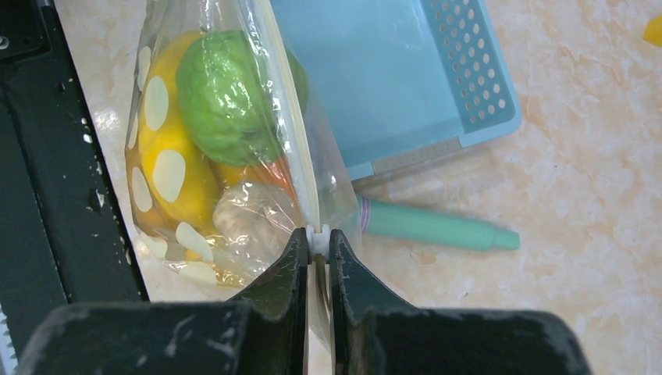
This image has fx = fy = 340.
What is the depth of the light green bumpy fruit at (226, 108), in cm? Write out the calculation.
Actual span: about 6.6 cm
Edges: (213, 32), (237, 165)
Apparent span = sqrt((237 - 213)^2 + (165 - 32)^2) = 135 px
Depth = focal length * actual span / apparent span = 340 * 6.6 / 135 = 16.6 cm
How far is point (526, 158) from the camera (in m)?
0.381
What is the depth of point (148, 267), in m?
0.329
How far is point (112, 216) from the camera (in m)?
0.329
